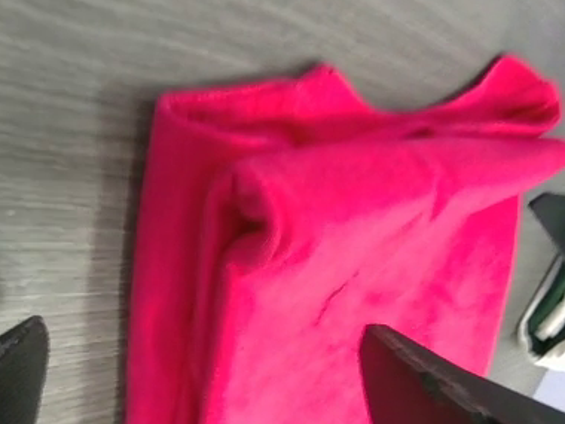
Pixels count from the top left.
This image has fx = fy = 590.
Is the surface at (x=302, y=191) nearer the camera than the surface at (x=549, y=60), or is it the reverse? Tell me briefly. Answer: The surface at (x=302, y=191), I think.
Let me know the depth of the surface at (x=305, y=23). Round it. Answer in a sentence. Answer: Its depth is about 8in.
How far back from the lens is the surface at (x=116, y=375)? Round it. Answer in a sentence. Answer: It's roughly 7in from the lens.
Not the pixel distance, the real one: how far is the surface at (x=549, y=60) from the surface at (x=305, y=23)? Round it. Tell me briefly. Answer: Just about 8in.
Which is the closer of the two, the surface at (x=27, y=408) or the surface at (x=23, y=280)? Tell me briefly. Answer: The surface at (x=27, y=408), it seems.
